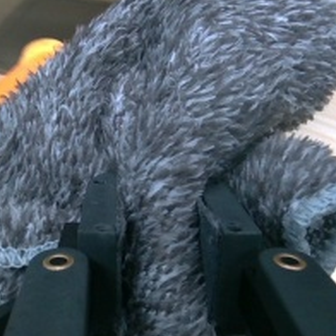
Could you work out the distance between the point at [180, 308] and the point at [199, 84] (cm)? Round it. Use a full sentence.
Measured in 3D, the distance from the point at [180, 308] to the point at [199, 84] is 5 centimetres.

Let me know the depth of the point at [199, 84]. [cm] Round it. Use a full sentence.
In camera coordinates, the point at [199, 84] has a depth of 9 centimetres.

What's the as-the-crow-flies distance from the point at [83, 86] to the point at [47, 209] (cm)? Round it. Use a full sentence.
The distance from the point at [83, 86] to the point at [47, 209] is 3 centimetres.

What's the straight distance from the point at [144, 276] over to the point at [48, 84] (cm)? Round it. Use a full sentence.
From the point at [144, 276] to the point at [48, 84] it is 6 centimetres.

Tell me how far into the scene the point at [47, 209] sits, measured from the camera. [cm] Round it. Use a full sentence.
From where the picture was taken, the point at [47, 209] is about 9 centimetres away.

